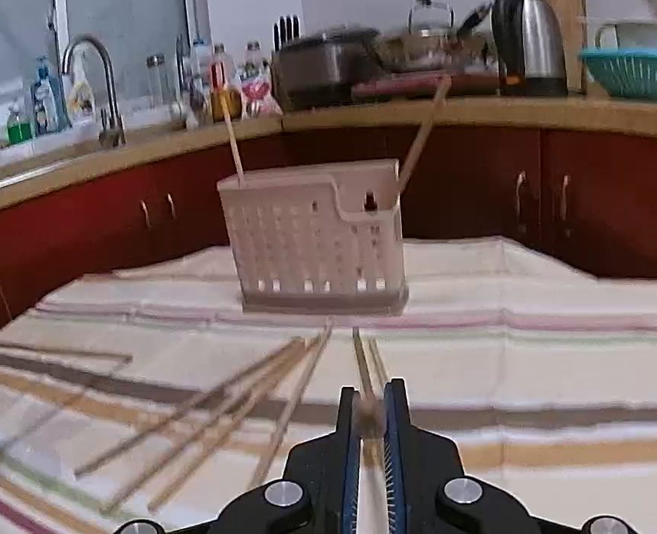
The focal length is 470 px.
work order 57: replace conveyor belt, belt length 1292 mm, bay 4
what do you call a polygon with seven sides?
a heptagon

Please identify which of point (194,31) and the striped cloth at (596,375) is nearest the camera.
The striped cloth at (596,375)

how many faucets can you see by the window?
there's one faucet.

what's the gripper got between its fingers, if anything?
it looks like it's got a thin wooden stick, like a chopstick, between its fingers.

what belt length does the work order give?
the belt length is 1292 mm.

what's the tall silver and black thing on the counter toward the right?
it looks like an electric kettle.

